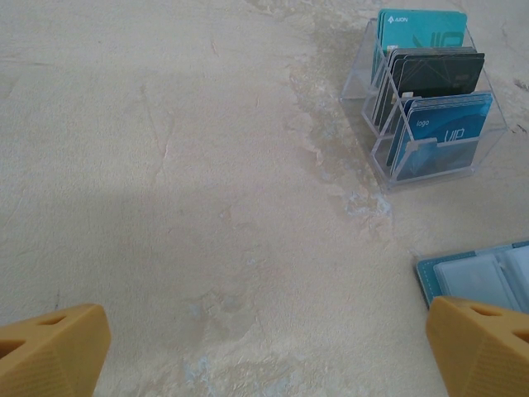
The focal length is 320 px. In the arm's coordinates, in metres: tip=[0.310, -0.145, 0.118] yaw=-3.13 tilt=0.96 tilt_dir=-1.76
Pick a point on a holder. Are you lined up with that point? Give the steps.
Holder: at (428, 160)
Where the gripper would land, going straight down: (214, 337)
Offset right in the picture ≈ 0.153 m
Offset up in the picture ≈ 0.127 m
Picture right, in the arm's axes = (cos(yaw), sin(yaw)) = (cos(-3.13), sin(-3.13)) = (-1.000, -0.012)
Picture up, in the arm's axes = (-sin(yaw), cos(yaw)) = (0.012, -1.000)
Move = offset right × picture right + offset up × picture up = 0.153 × (-1.000, -0.012) + 0.127 × (0.012, -1.000) = (-0.151, -0.129) m
Target = tip + move = (0.310, -0.145) + (-0.151, -0.129) = (0.159, -0.274) m
Length of the move = √((-0.151)² + (-0.129)²) = 0.199 m
Lined up (within 0.02 m)? 0.199 ≥ 0.02, so no
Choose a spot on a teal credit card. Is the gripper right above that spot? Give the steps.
Teal credit card: at (407, 28)
Where the gripper would land, going straight down: (214, 337)
Offset right in the picture ≈ 0.123 m
Offset up in the picture ≈ 0.216 m
Picture right, in the arm's axes = (cos(yaw), sin(yaw)) = (cos(-3.13), sin(-3.13)) = (-1.000, -0.012)
Picture up, in the arm's axes = (-sin(yaw), cos(yaw)) = (0.012, -1.000)
Move = offset right × picture right + offset up × picture up = 0.123 × (-1.000, -0.012) + 0.216 × (0.012, -1.000) = (-0.120, -0.217) m
Target = tip + move = (0.310, -0.145) + (-0.120, -0.217) = (0.190, -0.362) m
Length of the move = √((-0.120)² + (-0.217)²) = 0.248 m
Lined up (within 0.02 m)? 0.248 ≥ 0.02, so no
